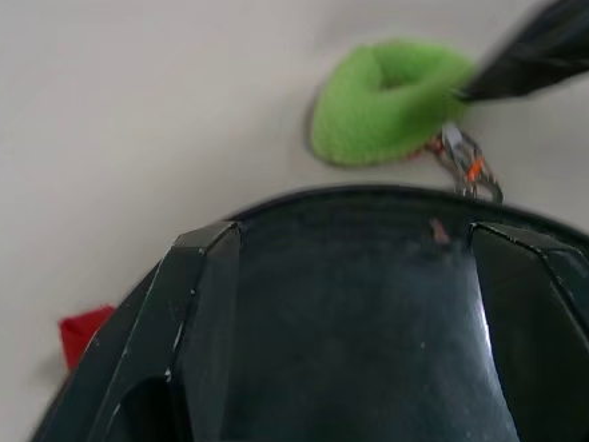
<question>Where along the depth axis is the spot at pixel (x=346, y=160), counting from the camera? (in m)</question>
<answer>0.204 m</answer>
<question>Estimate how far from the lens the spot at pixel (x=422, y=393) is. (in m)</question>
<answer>0.141 m</answer>
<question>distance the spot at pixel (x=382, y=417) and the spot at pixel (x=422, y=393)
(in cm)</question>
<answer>1.3 cm</answer>
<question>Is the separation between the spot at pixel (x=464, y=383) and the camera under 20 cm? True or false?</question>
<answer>true</answer>
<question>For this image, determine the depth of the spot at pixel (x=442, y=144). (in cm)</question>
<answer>20.5 cm</answer>
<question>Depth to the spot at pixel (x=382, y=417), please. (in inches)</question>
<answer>5.4 in</answer>
